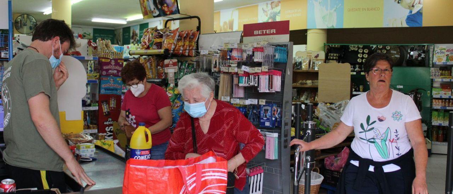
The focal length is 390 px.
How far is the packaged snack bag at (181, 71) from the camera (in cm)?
516.0
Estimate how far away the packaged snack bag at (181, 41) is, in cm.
529.3
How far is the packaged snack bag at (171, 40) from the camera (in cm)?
528.1
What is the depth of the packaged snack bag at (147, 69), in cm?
559.8
